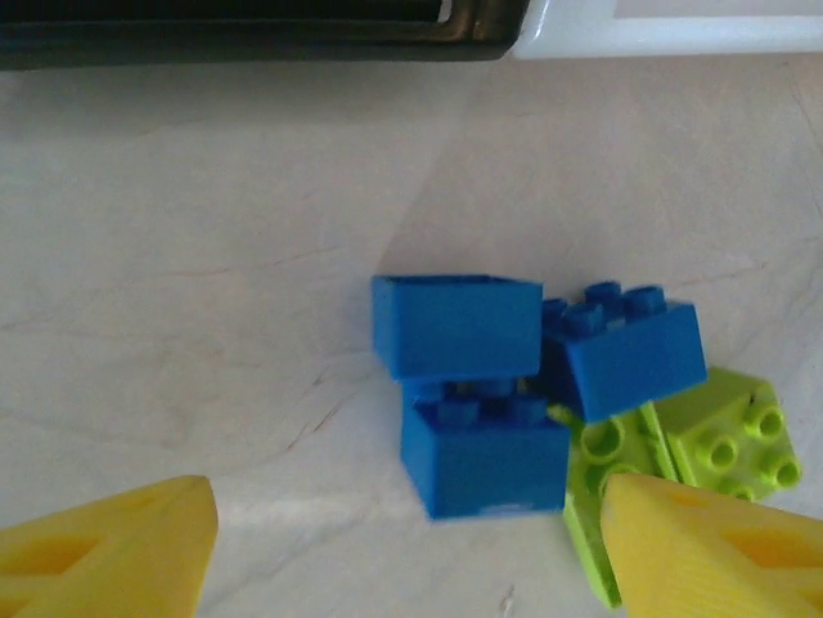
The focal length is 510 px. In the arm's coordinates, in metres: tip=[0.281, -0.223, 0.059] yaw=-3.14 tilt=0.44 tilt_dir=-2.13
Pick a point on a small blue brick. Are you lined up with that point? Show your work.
Small blue brick: at (481, 456)
Where the gripper would land: (368, 432)
Gap right in the image ~ 0.018 m
Gap up in the image ~ 0.004 m
Image right, in the arm's axes = (cos(yaw), sin(yaw)) = (cos(-3.14), sin(-3.14)) = (-1.000, -0.002)
Image up, in the arm's axes = (-sin(yaw), cos(yaw)) = (0.002, -1.000)
Move = gap right * image right + gap up * image up = 0.018 * (-1.000, -0.002) + 0.004 * (0.002, -1.000) = (-0.018, -0.004) m
New position = tip + move = (0.281, -0.223) + (-0.018, -0.004) = (0.263, -0.227) m
Length of the move = sqrt((-0.018)**2 + (-0.004)**2) = 0.018 m
Lined up (within 0.02 m)? 0.018 < 0.02, so yes
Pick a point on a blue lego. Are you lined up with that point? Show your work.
Blue lego: at (621, 350)
Where the gripper would land: (368, 432)
Gap right in the image ~ 0.050 m
Gap up in the image ~ 0.025 m
Image right, in the arm's axes = (cos(yaw), sin(yaw)) = (cos(-3.14), sin(-3.14)) = (-1.000, -0.002)
Image up, in the arm's axes = (-sin(yaw), cos(yaw)) = (0.002, -1.000)
Move = gap right * image right + gap up * image up = 0.050 * (-1.000, -0.002) + 0.025 * (0.002, -1.000) = (-0.050, -0.025) m
New position = tip + move = (0.281, -0.223) + (-0.050, -0.025) = (0.231, -0.248) m
Length of the move = sqrt((-0.050)**2 + (-0.025)**2) = 0.056 m
Lined up (within 0.02 m)? 0.056 >= 0.02, so no
